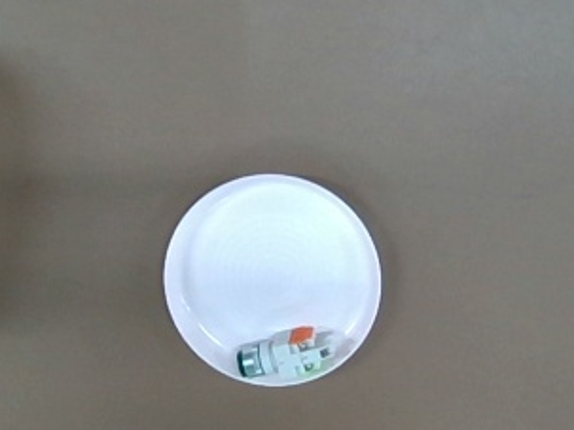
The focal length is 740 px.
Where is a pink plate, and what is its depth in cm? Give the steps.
Pixel: (269, 239)
Edges: (163, 281), (381, 281)
Apparent size = 381 - 163 = 218 px
Physical size ≈ 18.6 cm
Distance = focal length * physical size / apparent size = 740 * 18.6 / 218 = 63.1 cm
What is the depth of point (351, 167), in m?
0.619
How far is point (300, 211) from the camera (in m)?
0.621
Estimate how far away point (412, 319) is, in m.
0.635
